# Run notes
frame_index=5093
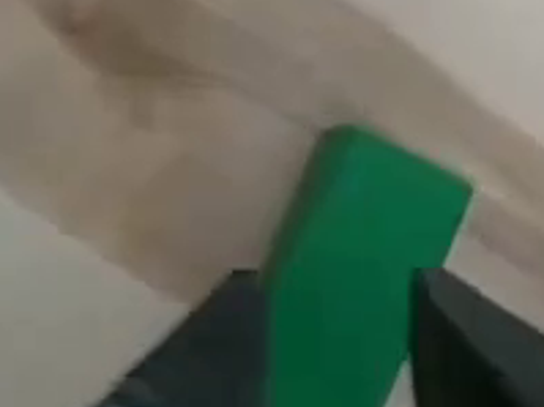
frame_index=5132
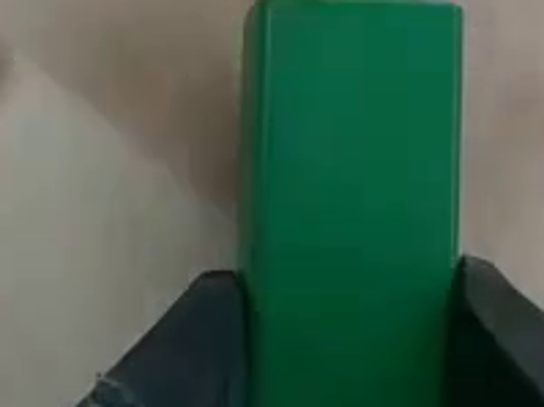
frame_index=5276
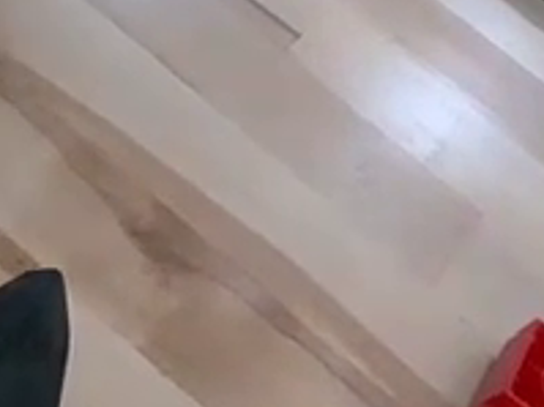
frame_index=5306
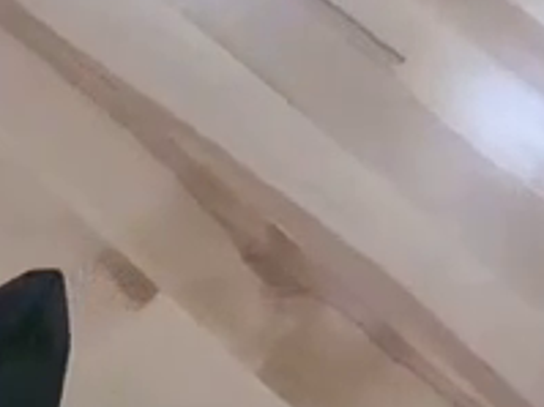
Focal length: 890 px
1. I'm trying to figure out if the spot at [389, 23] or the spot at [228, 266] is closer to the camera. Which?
the spot at [228, 266]
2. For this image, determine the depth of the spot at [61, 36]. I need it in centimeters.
30.4 cm
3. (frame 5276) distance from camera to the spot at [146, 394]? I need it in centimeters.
24.8 cm
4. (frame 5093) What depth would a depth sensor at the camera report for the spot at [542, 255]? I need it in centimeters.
16.3 cm
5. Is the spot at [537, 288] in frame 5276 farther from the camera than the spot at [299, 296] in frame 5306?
yes
